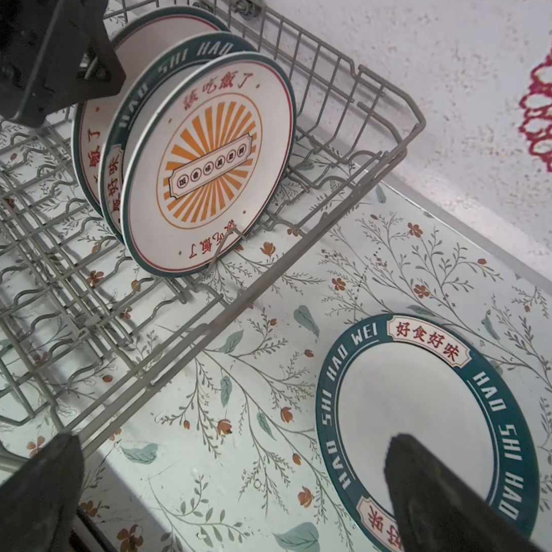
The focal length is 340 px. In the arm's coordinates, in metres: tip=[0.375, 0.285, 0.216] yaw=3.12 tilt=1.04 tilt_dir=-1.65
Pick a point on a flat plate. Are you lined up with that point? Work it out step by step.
Flat plate: at (428, 401)
Spot straight below the gripper: (207, 480)
Gap right in the image ≈ 0.194 m
Gap up in the image ≈ 0.054 m
Image right, in the arm's axes = (cos(yaw), sin(yaw)) = (cos(3.12), sin(3.12)) = (-1.000, 0.022)
Image up, in the arm's axes = (-sin(yaw), cos(yaw)) = (-0.022, -1.000)
Move = gap right · image right + gap up · image up = 0.194 · (-1.000, 0.022) + 0.054 · (-0.022, -1.000) = (-0.195, -0.050) m
Target = tip + move = (0.375, 0.285) + (-0.195, -0.050) = (0.180, 0.235) m
Distance to move = √((-0.195)² + (-0.050)²) = 0.201 m
Lined up (within 0.02 m)? 0.201 ≥ 0.02, so no
